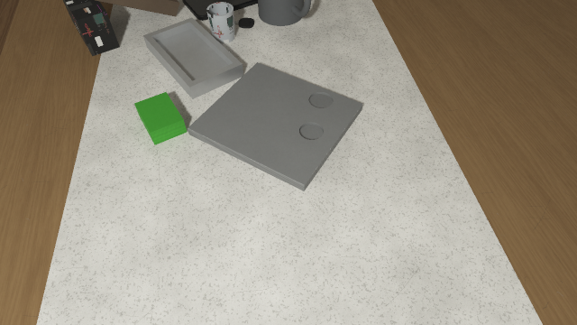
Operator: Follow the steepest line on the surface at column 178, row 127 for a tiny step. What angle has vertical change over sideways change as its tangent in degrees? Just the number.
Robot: 89
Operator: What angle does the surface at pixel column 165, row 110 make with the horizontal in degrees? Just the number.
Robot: 0
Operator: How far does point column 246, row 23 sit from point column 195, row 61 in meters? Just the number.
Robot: 0.115
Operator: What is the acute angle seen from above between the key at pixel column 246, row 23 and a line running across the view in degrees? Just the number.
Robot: 6
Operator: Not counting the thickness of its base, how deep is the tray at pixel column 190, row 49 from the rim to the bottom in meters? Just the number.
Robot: 0.011
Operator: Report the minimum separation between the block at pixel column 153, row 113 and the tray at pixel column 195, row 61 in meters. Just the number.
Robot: 0.027
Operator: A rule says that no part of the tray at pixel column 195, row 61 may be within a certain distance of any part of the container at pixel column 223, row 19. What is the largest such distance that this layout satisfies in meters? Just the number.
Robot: 0.007
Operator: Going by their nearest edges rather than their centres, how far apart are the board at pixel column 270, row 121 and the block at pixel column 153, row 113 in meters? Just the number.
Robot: 0.004
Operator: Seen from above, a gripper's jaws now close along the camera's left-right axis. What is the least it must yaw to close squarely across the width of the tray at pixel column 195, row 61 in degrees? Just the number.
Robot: 37
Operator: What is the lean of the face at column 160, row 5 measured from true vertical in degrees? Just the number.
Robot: 0
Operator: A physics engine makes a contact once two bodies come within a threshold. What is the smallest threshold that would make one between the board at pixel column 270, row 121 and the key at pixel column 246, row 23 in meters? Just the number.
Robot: 0.096
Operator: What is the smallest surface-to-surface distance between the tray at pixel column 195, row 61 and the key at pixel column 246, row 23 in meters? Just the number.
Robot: 0.042
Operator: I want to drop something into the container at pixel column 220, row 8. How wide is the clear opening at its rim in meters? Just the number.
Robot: 0.030
